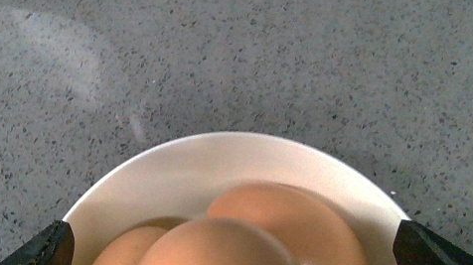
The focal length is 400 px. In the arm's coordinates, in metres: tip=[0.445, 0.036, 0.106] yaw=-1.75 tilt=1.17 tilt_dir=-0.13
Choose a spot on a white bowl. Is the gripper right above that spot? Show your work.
White bowl: pixel (173, 179)
Going straight down, the gripper lands at: (226, 232)
Error right in the picture ≈ -0.018 m
Error up in the picture ≈ 0.029 m
Picture right, in the arm's axes = (cos(yaw), sin(yaw)) = (cos(-1.75), sin(-1.75)) = (-0.178, -0.984)
Picture up, in the arm's axes = (-sin(yaw), cos(yaw)) = (0.984, -0.178)
Move = error right × picture right + error up × picture up = -0.018 × (-0.178, -0.984) + 0.029 × (0.984, -0.178) = (0.032, 0.013) m
Target = tip + move = (0.445, 0.036) + (0.032, 0.013) = (0.477, 0.049) m
Distance to move = √(0.032² + 0.013²) = 0.035 m
Lined up (within 0.02 m)? 0.035 ≥ 0.02, so no
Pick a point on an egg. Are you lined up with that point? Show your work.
Egg: pixel (324, 243)
Going straight down, the gripper lands at: (226, 232)
Error right in the picture ≈ 0.028 m
Error up in the picture ≈ 0.004 m
Picture right, in the arm's axes = (cos(yaw), sin(yaw)) = (cos(-1.75), sin(-1.75)) = (-0.178, -0.984)
Picture up, in the arm's axes = (-sin(yaw), cos(yaw)) = (0.984, -0.178)
Move = error right × picture right + error up × picture up = 0.028 × (-0.178, -0.984) + 0.004 × (0.984, -0.178) = (-0.001, -0.028) m
Target = tip + move = (0.445, 0.036) + (-0.001, -0.028) = (0.444, 0.008) m
Distance to move = √((-0.001)² + (-0.028)²) = 0.028 m
Lined up (within 0.02 m)? 0.028 ≥ 0.02, so no
